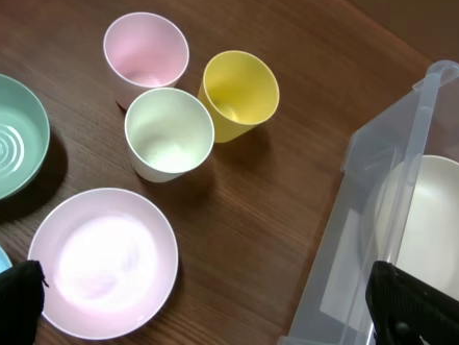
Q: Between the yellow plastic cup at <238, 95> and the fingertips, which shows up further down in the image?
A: the fingertips
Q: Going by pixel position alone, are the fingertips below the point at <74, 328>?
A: no
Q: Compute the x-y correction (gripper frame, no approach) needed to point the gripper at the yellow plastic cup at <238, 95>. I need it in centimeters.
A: right by 3.5, then down by 3.1
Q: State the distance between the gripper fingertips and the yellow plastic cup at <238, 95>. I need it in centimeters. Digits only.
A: 30.3
